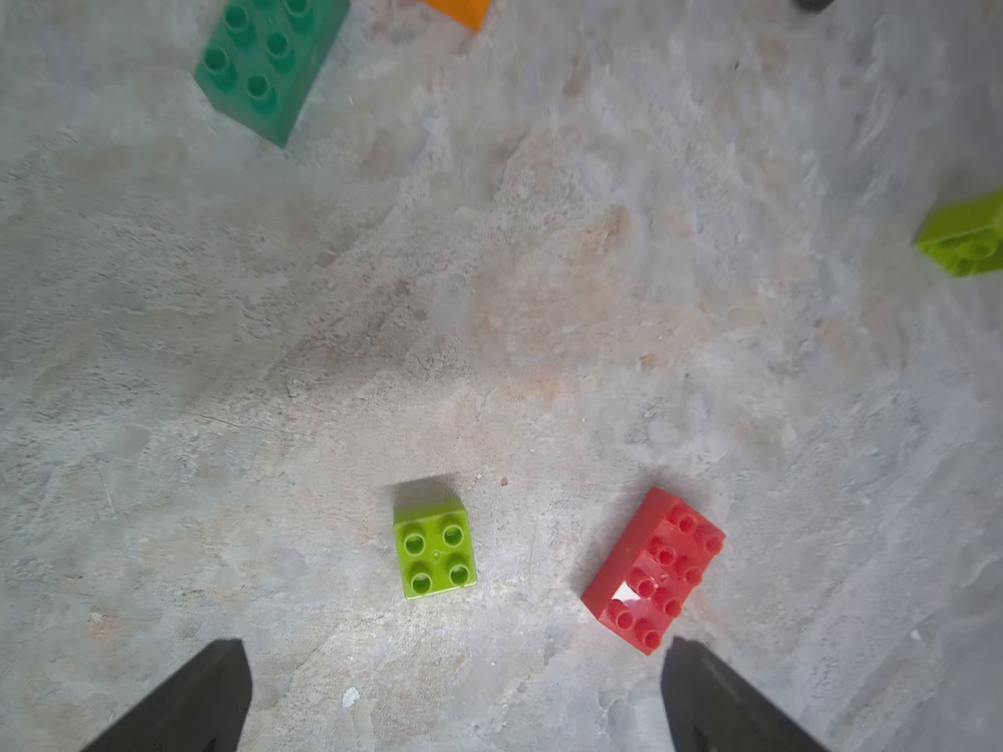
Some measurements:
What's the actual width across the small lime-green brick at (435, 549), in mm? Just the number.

31

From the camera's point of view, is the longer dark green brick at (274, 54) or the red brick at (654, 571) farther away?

red brick

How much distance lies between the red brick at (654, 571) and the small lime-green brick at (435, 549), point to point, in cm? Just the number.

10

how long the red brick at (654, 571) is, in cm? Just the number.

6

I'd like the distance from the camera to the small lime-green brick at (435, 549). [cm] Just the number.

19

